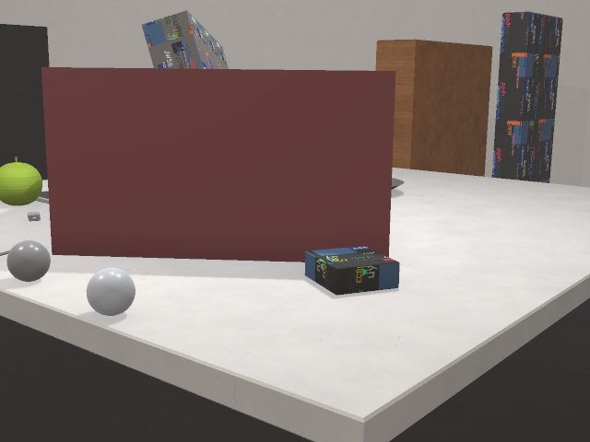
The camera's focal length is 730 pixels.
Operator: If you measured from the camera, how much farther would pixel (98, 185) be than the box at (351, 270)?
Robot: About 12.5 cm.
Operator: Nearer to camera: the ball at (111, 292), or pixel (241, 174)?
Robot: The ball at (111, 292).
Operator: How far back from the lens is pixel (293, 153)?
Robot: About 82.2 cm.
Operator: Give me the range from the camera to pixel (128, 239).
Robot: About 85.7 cm.
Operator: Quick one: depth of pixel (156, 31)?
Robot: About 87.7 cm.
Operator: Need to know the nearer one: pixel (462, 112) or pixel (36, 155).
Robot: Pixel (462, 112).
